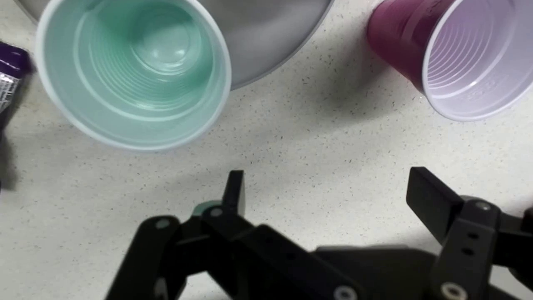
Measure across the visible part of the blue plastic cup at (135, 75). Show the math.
Physical size ~ 9.2 cm
Edges: (39, 75), (230, 75)
Size in the image = 230 - 39 = 191 px
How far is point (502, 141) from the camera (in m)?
0.38
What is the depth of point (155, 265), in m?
0.09
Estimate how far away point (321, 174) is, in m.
0.36
